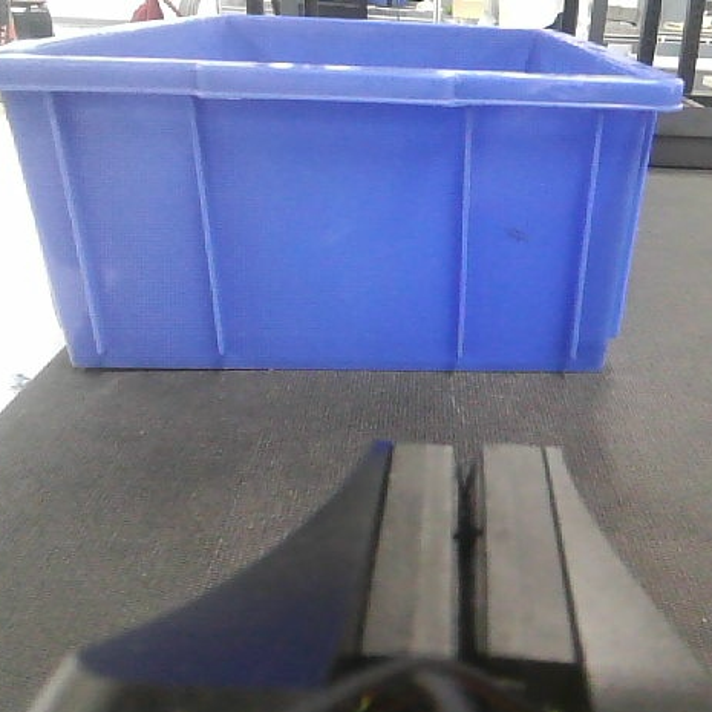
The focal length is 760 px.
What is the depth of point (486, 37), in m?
0.755
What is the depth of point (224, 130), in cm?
37.1
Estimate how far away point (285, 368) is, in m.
0.439
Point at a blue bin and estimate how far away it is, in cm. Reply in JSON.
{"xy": [337, 201], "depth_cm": 39.2}
